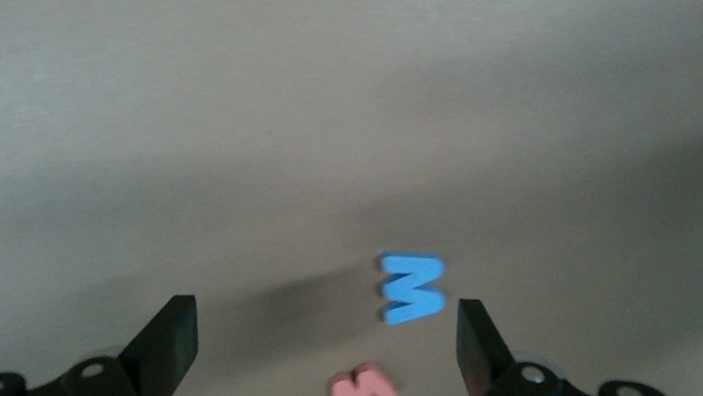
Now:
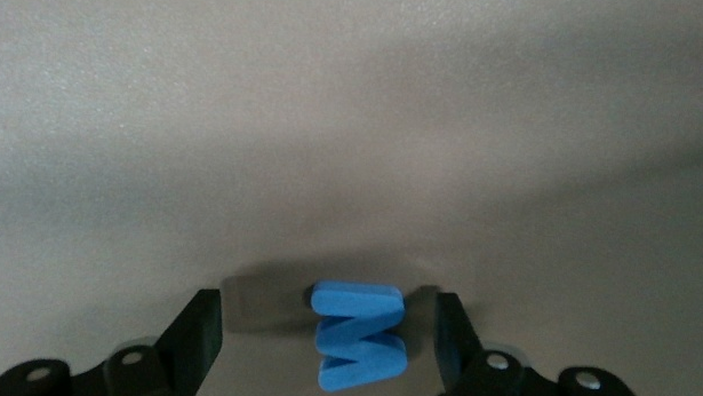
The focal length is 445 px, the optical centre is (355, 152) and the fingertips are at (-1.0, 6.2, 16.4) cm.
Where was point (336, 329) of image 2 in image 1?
[398, 282]
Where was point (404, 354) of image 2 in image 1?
[443, 298]
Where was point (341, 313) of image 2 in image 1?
[402, 271]
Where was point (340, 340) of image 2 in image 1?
[400, 289]
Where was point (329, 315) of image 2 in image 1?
[395, 272]
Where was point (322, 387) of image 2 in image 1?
[390, 320]
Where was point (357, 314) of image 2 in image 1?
[412, 271]
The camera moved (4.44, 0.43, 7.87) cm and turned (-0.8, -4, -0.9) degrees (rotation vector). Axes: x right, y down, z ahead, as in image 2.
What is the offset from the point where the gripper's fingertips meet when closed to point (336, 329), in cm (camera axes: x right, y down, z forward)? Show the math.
Same point in image 1: (398, 282)
Lens distortion: small
With the camera's turn undone = (398, 282) rotated by (0.8, 4, 0.9) degrees = (427, 277)
Disparity in x = 427 − 336 = 91 px
Pixels from centre = 427 − 355 = 72 px
Depth = (focal length × move right − pixels from centre × move ahead) / disparity = (445 × 4.44 − 72 × 7.87) / 91 = (1975.8 − 566.64) / 91 = 1409.16 / 91 = 15.5 cm
Right of the camera = (x − centre x) × depth / focal length = (336 − 355) × 15.5 / 445 = -0.7 cm
Down from the camera = (y − centre y) × depth / focal length = (329 − 152) × 15.5 / 445 = 6.2 cm
From the fingertips = (right, down, depth) − fingertips = (-0.7, 6.2, 15.5) − (-1.0, 6.2, 16.4) = (0.3, 0.0, -0.9) cm
Is that point where the fingertips would close? yes
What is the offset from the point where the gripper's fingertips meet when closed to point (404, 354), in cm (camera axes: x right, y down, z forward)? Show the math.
Same point in image 1: (443, 298)
Lens distortion: small
With the camera's turn undone = (443, 298) rotated by (0.8, 4, 0.9) degrees = (473, 295)
Disparity in x = 473 − 404 = 69 px
Pixels from centre = 473 − 355 = 118 px
Depth = (focal length × move right − pixels from centre × move ahead) / disparity = (445 × 4.44 − 118 × 7.87) / 69 = (1975.8 − 928.66) / 69 = 1047.14 / 69 = 15.2 cm
Right of the camera = (x − centre x) × depth / focal length = (404 − 355) × 15.2 / 445 = 1.7 cm
Down from the camera = (y − centre y) × depth / focal length = (354 − 152) × 15.2 / 445 = 6.9 cm
From the fingertips = (right, down, depth) − fingertips = (1.7, 6.9, 15.2) − (-1.0, 6.2, 16.4) = (2.7, 0.7, -1.2) cm
Is that point where the fingertips would close? maybe
